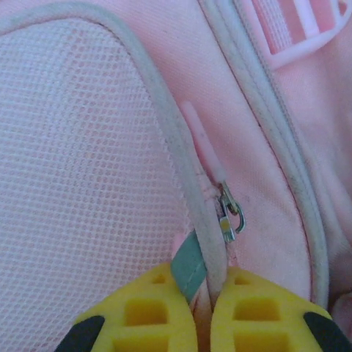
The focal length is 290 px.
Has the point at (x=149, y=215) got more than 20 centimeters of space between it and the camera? no
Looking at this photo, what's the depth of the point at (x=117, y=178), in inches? Close to 3.7 inches.
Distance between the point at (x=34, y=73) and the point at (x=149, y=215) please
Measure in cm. Roughly 5.8 centimeters in a straight line.
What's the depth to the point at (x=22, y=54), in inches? 3.8 inches, roughly.
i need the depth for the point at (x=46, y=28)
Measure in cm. Looks like 9.5 centimeters.
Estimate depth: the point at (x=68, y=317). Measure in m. About 0.094 meters from the camera.
